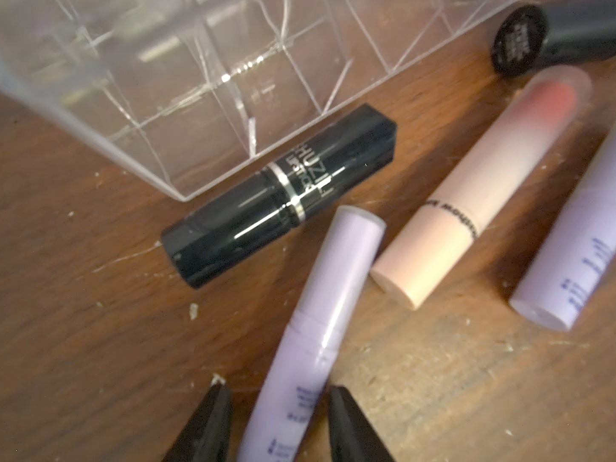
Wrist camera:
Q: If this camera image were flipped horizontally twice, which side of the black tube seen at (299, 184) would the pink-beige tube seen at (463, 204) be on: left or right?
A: Right
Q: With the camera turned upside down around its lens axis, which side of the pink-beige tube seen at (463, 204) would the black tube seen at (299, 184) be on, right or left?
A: Right
